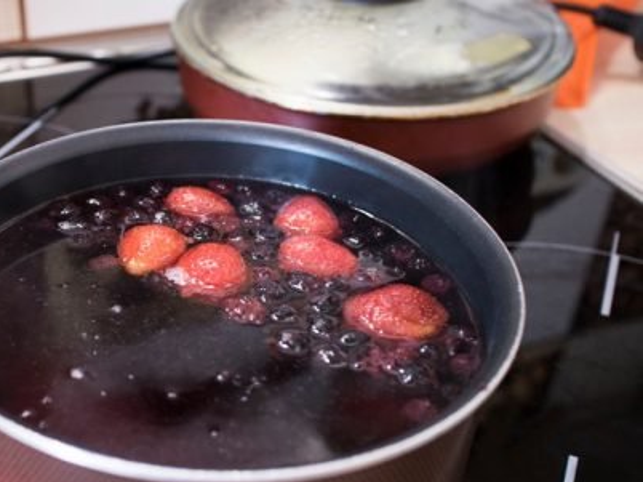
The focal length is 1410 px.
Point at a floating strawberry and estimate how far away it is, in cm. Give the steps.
Pixel: (395, 313)
Opposite edges: (344, 309), (448, 316)
Size in the image = sqrt((448 - 344)**2 + (316 - 309)**2) = 104 px
Actual size ~ 3.5 cm
Depth = focal length * actual size / size in the image = 1410 * 3.5 / 104 = 47.5 cm
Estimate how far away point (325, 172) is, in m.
0.520
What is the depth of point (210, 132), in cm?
52.1
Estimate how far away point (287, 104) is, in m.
0.614
